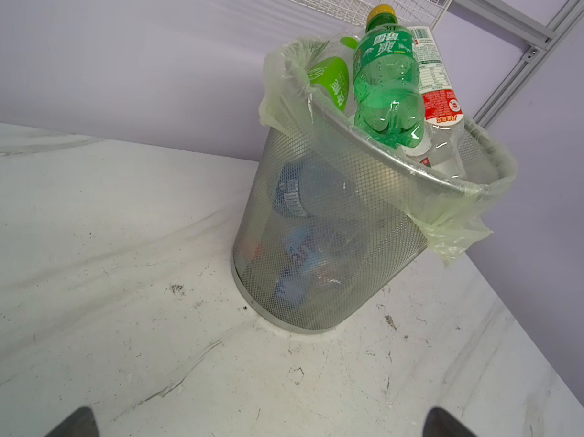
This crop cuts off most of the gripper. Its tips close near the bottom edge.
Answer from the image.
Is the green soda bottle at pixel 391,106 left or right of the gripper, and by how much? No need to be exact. 12 centimeters to the right
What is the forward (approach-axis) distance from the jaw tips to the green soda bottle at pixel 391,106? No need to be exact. 25 centimeters
